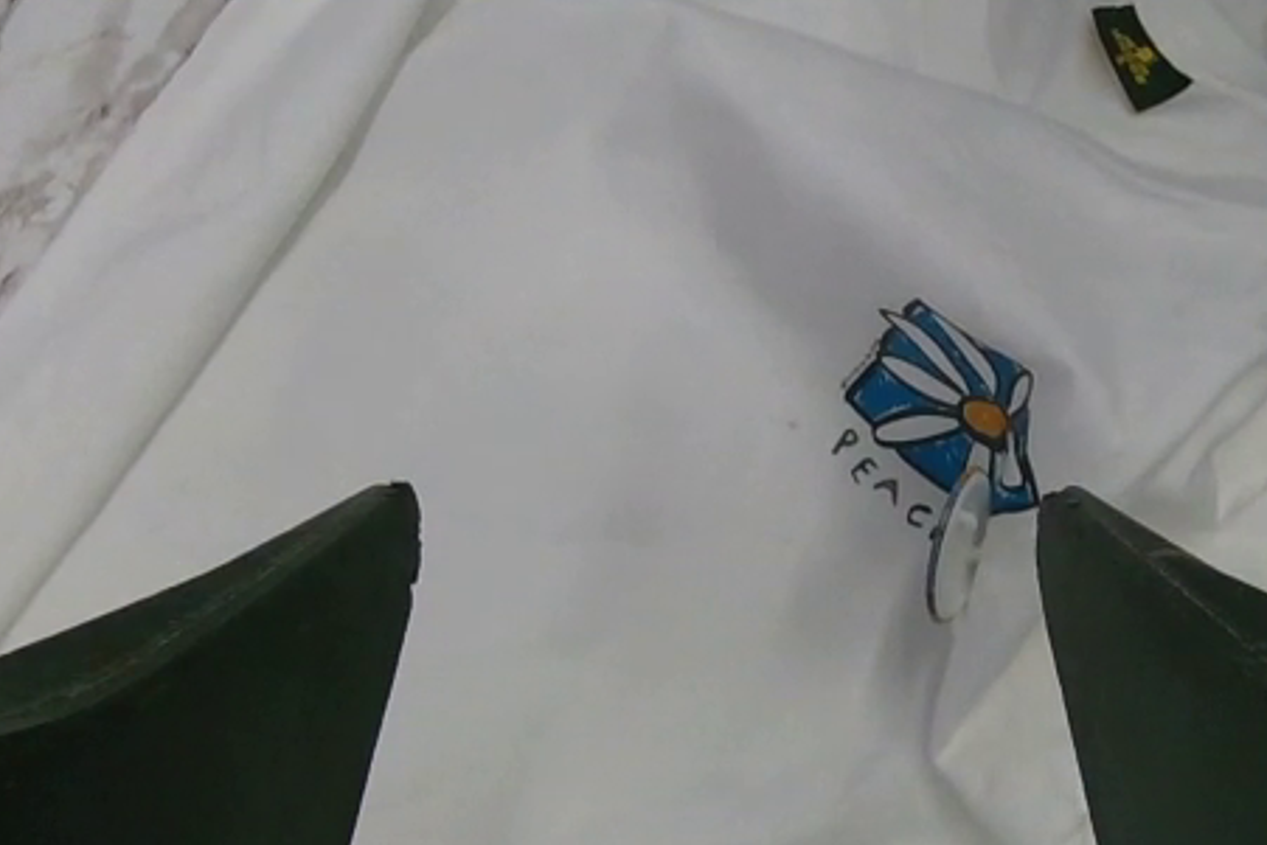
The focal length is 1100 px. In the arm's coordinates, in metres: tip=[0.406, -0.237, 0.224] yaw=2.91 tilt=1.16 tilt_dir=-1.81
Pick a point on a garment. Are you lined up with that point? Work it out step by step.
Garment: at (661, 181)
Where the gripper would land if lowered vertically: (736, 620)
Offset right in the picture ≈ -0.026 m
Offset up in the picture ≈ 0.143 m
Picture right, in the arm's axes = (cos(yaw), sin(yaw)) = (cos(2.91), sin(2.91)) = (-0.973, 0.230)
Picture up, in the arm's axes = (-sin(yaw), cos(yaw)) = (-0.230, -0.973)
Move = offset right * picture right + offset up * picture up = -0.026 * (-0.973, 0.230) + 0.143 * (-0.230, -0.973) = (-0.008, -0.145) m
Target = tip + move = (0.406, -0.237) + (-0.008, -0.145) = (0.398, -0.382) m
Distance to move = sqrt((-0.008)^2 + (-0.145)^2) = 0.145 m
Lined up (within 0.02 m)? 0.145 >= 0.02, so no
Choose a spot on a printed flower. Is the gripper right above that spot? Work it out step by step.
Printed flower: at (942, 397)
Where the gripper would land if lowered vertically: (736, 620)
Offset right in the picture ≈ 0.061 m
Offset up in the picture ≈ 0.064 m
Picture right, in the arm's axes = (cos(yaw), sin(yaw)) = (cos(2.91), sin(2.91)) = (-0.973, 0.230)
Picture up, in the arm's axes = (-sin(yaw), cos(yaw)) = (-0.230, -0.973)
Move = offset right * picture right + offset up * picture up = 0.061 * (-0.973, 0.230) + 0.064 * (-0.230, -0.973) = (-0.074, -0.048) m
Target = tip + move = (0.406, -0.237) + (-0.074, -0.048) = (0.332, -0.285) m
Distance to move = sqrt((-0.074)^2 + (-0.048)^2) = 0.088 m
Lined up (within 0.02 m)? 0.088 >= 0.02, so no
